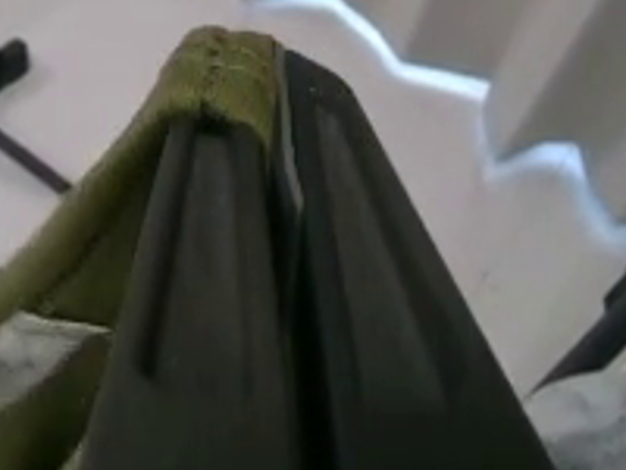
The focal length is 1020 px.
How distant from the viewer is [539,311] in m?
1.299

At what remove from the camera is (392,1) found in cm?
141.9

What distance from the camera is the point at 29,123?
4.067 feet

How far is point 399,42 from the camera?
1.446 metres

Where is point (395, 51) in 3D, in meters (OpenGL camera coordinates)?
(0.116, 0.263, -1.451)

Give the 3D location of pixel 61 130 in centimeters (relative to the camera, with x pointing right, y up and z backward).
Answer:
(-31.8, 13.2, -124.7)

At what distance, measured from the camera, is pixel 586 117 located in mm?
1356

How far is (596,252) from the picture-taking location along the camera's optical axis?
54.13 inches

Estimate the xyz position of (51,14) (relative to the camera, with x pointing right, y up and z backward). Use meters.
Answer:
(-0.362, 0.306, -1.351)

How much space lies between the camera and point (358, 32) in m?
1.480

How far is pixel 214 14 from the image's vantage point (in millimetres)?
1416

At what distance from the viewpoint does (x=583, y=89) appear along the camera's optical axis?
1315 mm
